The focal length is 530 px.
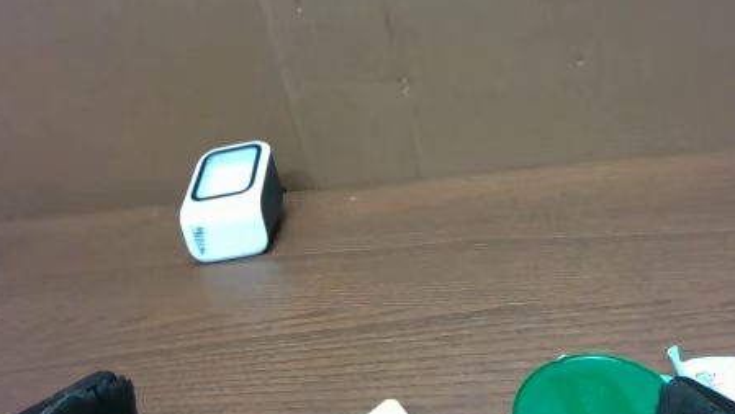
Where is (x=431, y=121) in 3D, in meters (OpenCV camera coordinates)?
(0.075, -0.099, 0.617)

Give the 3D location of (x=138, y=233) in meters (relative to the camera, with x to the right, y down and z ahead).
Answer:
(-0.296, 0.034, 0.710)

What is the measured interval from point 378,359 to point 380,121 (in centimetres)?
33.2

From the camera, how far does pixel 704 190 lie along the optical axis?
1.528 feet

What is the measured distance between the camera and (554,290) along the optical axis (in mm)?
397

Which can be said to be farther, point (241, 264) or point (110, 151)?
point (110, 151)

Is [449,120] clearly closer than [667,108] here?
No

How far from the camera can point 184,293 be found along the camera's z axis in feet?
1.751

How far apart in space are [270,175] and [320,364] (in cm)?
26.7

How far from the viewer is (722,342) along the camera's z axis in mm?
311

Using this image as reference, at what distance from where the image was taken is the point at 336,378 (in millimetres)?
371

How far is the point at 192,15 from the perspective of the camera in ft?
2.117

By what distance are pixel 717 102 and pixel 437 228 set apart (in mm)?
313

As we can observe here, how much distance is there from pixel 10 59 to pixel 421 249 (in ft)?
2.144

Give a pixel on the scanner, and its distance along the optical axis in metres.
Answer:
(231, 202), 0.557 metres

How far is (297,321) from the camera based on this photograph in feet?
1.454

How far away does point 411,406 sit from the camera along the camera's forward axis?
332 millimetres
